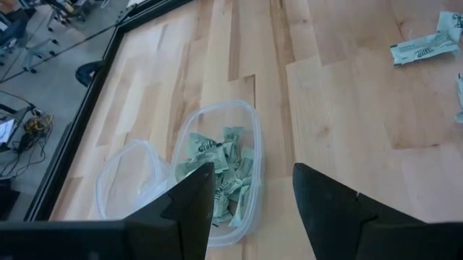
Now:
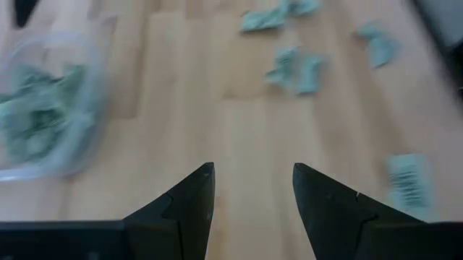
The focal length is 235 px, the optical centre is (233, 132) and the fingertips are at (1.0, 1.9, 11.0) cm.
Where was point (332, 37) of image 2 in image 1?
out of view
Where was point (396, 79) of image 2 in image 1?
out of view
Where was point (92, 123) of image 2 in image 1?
[259, 183]
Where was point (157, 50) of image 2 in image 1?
[301, 102]
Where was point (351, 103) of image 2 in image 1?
out of view
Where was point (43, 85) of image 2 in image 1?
[212, 150]
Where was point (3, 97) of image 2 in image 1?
[187, 164]
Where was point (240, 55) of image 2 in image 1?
[403, 95]
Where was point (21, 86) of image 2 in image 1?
[197, 153]
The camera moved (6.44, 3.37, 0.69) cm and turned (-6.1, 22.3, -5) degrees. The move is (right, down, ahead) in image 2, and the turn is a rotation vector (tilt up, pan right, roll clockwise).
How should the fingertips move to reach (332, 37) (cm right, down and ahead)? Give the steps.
In image 1: out of view, so can't triangulate
Estimated depth ≈ 26.7 cm
Right of the camera = (x - centre x) · depth / focal length = (332 - 233) · 26.7 / 235 = 11.2 cm
Down from the camera = (y - centre y) · depth / focal length = (37 - 132) · 26.7 / 235 = -10.8 cm
From the fingertips = (right, down, depth) - fingertips = (11.2, -10.8, 26.7) - (1.0, 1.9, 11.0) = (10.2, -12.7, 15.7) cm
Would the fingertips close on that exact spot? no
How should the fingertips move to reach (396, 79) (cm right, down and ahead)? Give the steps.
In image 1: out of view, so can't triangulate
Estimated depth ≈ 23.9 cm
Right of the camera ≈ 16.8 cm
Down from the camera ≈ -5.5 cm
From the fingertips = (right, down, depth) - fingertips = (16.8, -5.5, 23.9) - (1.0, 1.9, 11.0) = (15.8, -7.4, 12.9) cm
Would the fingertips close on that exact spot? no
